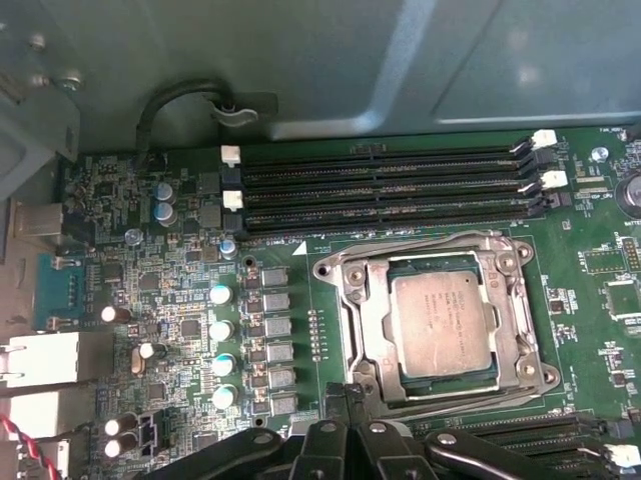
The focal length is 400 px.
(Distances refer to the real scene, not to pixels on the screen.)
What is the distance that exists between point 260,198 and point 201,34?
0.072m

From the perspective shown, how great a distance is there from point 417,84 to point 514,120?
0.215 ft

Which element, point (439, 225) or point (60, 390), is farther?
point (439, 225)

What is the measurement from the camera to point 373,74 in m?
0.155

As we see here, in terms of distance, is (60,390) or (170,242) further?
(170,242)

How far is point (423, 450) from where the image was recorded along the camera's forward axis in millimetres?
101

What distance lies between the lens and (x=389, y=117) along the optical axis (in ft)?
0.596

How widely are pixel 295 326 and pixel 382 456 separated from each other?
8.1cm

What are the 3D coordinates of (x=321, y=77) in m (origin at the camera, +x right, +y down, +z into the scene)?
(0.000, -0.066, 0.155)

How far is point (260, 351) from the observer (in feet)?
0.542

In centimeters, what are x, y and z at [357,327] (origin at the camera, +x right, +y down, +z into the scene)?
(1.5, 3.5, 16.5)

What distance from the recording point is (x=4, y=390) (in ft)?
0.427

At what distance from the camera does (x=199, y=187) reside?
18.1 centimetres

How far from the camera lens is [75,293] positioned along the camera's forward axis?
0.163 m

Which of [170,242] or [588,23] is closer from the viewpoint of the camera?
[588,23]

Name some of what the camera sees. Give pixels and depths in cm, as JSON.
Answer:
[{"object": "silvery cpu cover", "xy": [368, 301], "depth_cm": 16.7}]

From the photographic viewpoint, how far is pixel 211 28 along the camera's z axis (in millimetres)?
124

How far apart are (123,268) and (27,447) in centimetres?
7.1
